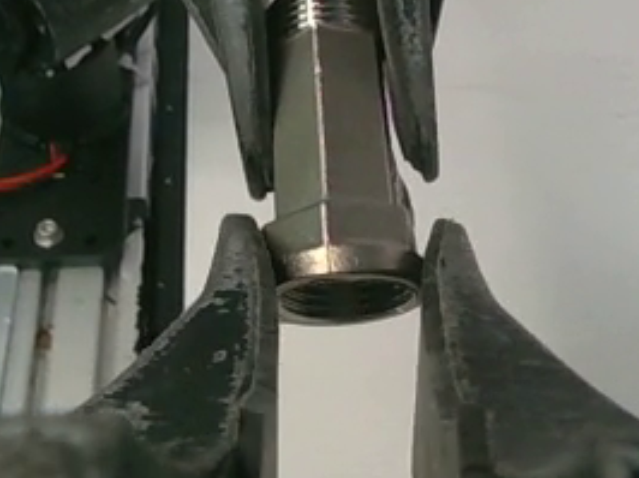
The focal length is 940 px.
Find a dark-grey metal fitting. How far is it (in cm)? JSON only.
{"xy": [344, 229], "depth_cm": 13.6}
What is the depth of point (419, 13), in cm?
15.5
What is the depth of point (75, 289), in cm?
46.1
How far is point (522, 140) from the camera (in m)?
0.555
